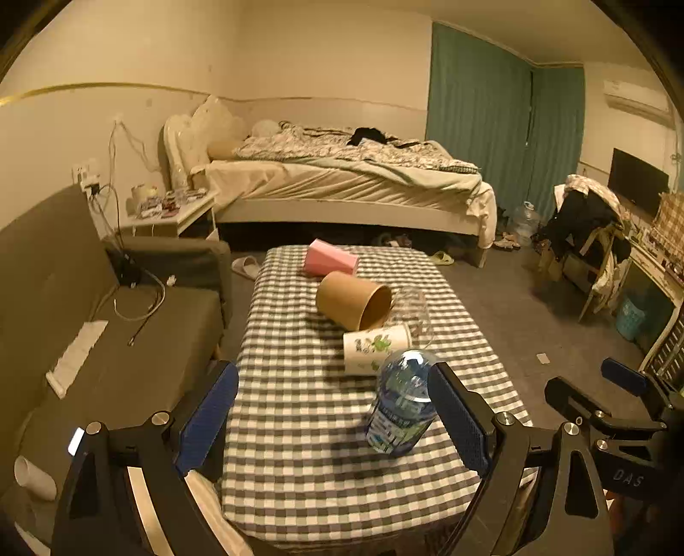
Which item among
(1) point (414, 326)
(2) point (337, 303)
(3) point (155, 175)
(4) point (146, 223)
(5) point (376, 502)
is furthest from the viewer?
(3) point (155, 175)

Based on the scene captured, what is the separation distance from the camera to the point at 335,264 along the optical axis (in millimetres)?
494

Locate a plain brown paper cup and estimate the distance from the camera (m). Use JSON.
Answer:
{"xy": [353, 300], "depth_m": 0.354}

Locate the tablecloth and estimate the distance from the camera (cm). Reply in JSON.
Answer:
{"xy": [299, 411], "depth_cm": 28.5}

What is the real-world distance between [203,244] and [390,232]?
4.217 ft

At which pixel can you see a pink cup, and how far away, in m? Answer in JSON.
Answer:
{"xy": [330, 261], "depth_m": 0.494}

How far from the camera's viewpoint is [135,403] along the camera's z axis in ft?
1.453

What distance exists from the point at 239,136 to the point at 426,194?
1790mm

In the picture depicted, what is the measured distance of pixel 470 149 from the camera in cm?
256.9

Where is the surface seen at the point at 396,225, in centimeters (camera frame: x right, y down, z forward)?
(38.1, -41.3, 153.0)

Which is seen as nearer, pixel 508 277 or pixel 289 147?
pixel 289 147

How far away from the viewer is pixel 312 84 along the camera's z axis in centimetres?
213.1

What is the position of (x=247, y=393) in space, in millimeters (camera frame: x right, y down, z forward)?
(-106, 124, 297)

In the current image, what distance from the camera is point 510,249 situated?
6.853 ft

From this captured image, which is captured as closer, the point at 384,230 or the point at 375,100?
the point at 384,230

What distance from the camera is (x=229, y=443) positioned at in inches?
9.44

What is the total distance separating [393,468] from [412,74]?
10.735ft

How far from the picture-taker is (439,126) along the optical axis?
2441 millimetres

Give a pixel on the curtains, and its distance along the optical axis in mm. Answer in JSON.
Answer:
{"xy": [505, 116], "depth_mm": 2254}

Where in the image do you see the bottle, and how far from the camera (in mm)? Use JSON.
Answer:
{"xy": [403, 406], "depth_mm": 194}

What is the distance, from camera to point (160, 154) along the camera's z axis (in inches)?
44.77

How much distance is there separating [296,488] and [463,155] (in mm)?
3469

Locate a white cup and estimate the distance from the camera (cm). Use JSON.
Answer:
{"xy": [376, 347], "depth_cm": 30.5}
